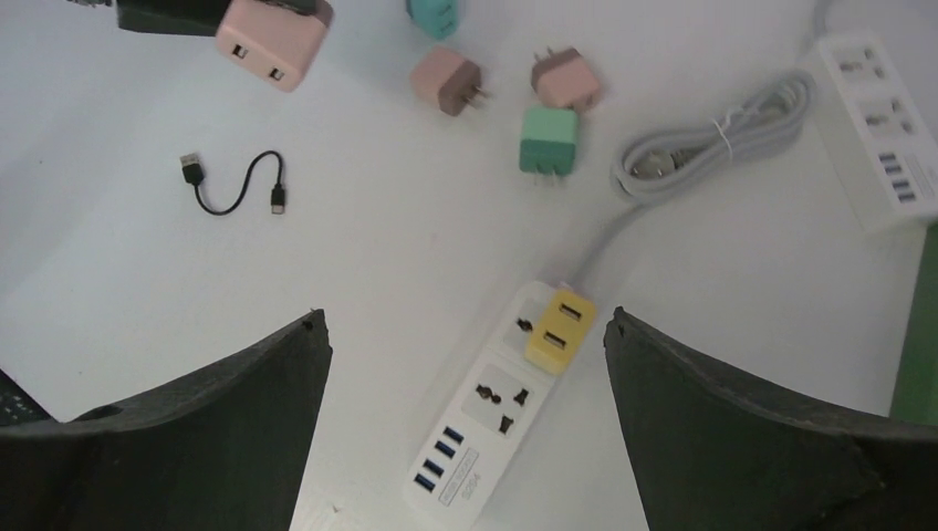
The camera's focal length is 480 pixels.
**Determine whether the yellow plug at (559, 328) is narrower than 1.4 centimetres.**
no

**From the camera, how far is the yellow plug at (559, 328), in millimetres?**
approx. 259 millimetres

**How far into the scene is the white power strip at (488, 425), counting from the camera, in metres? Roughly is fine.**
approx. 0.29 metres

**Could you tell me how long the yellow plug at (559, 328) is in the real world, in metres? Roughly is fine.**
approx. 0.05 metres

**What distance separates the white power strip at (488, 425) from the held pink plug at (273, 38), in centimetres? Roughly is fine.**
approx. 24 centimetres

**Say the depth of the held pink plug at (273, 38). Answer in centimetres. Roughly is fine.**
approx. 22 centimetres

